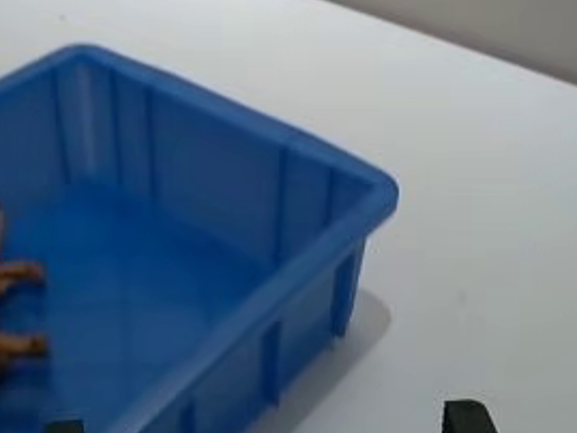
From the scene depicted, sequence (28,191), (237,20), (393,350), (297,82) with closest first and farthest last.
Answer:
(393,350) < (28,191) < (297,82) < (237,20)

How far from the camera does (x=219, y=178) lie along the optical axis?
0.38m

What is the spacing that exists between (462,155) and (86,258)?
214 millimetres

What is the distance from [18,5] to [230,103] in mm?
282

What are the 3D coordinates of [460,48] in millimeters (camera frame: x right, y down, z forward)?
(114, -112, 570)

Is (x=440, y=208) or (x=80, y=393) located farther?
(x=440, y=208)

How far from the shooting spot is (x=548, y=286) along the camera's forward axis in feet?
1.29

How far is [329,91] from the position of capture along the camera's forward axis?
20.25 inches

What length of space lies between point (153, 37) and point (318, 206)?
255 mm

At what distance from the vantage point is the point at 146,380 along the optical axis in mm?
330

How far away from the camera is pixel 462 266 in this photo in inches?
15.76

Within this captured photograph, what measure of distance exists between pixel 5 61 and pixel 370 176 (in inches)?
11.46

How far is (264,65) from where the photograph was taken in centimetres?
53.5

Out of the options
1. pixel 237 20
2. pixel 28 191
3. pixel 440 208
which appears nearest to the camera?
pixel 28 191

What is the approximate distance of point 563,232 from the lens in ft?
1.39

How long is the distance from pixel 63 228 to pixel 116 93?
0.224 feet

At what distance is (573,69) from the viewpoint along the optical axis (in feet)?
1.78

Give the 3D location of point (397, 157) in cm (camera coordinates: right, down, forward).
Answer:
(5.9, -3.2, 46.4)

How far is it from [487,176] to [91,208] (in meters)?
0.21

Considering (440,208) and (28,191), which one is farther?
(440,208)

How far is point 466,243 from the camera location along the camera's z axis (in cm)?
41.3

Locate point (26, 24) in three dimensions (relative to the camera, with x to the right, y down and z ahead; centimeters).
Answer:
(-17.5, -12.8, 55.4)
